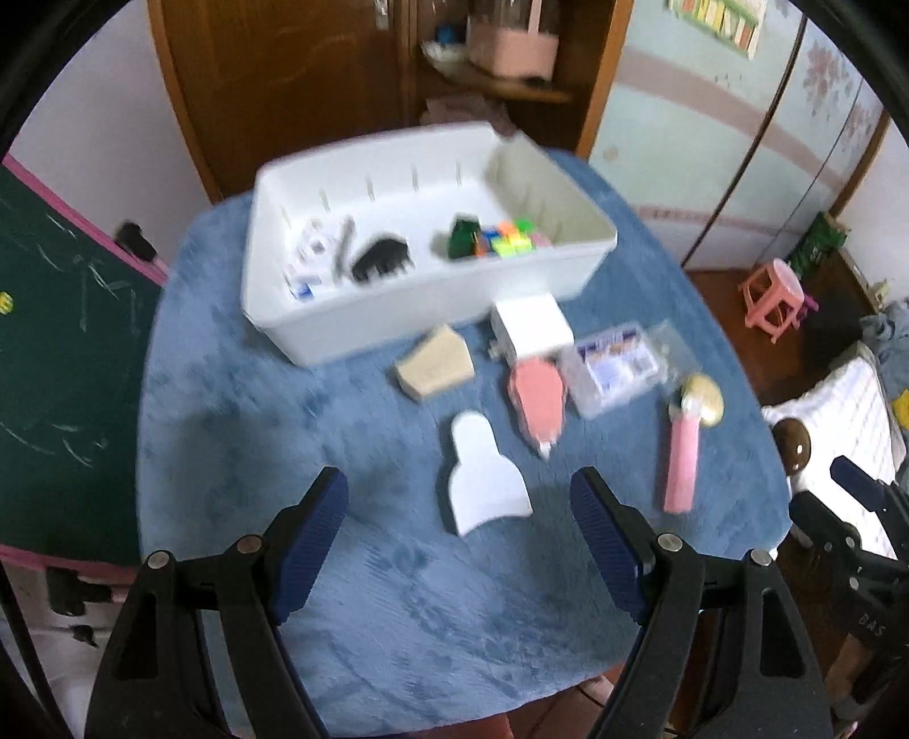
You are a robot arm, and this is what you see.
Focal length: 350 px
> A lid slides in horizontally and hides the coloured cube at [501, 243] only after hiding the gold disc. From which side of the image does it enter: left or right?
Right
> If you rotated the image a half turn, which side of the coloured cube at [501, 243] would the gold disc be on, left or right?
Left
> Splitting the photo down the middle, which half would be safe to throw away if the pink bar is needed, right or left?
Left
> Which horizontal direction in the camera image points from the pink bar toward the beige wedge: right or left?
Left
